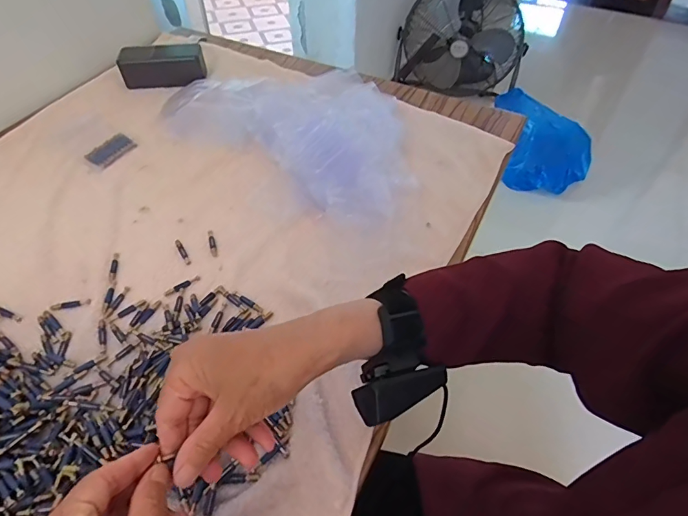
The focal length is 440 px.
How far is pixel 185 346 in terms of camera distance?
10.96 inches

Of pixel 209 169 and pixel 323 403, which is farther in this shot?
pixel 209 169

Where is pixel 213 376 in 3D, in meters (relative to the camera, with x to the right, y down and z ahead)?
(-0.080, 0.072, 0.271)

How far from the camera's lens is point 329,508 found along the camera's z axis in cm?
33.9

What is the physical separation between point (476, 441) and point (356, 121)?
0.56m

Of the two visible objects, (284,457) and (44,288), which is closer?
(284,457)

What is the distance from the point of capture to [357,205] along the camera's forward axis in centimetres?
52.5

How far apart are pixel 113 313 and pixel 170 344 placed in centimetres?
7.8

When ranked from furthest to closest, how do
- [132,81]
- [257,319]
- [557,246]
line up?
[132,81]
[257,319]
[557,246]

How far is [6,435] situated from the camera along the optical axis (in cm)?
36.7

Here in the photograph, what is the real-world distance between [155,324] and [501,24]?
1.83 m

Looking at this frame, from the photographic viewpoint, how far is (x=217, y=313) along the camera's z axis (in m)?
0.45

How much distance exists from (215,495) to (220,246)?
266 mm

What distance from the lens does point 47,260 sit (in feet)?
1.62

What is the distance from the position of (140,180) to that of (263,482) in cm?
42.0

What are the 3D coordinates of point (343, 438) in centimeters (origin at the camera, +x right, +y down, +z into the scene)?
(0.0, 15.4, 37.8)

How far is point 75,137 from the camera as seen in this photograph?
2.133 feet

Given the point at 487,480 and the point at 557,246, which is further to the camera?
the point at 487,480

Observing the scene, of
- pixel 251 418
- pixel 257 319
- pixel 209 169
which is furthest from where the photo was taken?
pixel 209 169

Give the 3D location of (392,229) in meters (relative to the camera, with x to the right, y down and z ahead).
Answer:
(0.057, -0.034, 0.525)

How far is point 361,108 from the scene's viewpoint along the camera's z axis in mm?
595

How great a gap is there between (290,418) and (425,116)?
0.47 meters

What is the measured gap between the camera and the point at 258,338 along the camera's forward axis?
275 millimetres
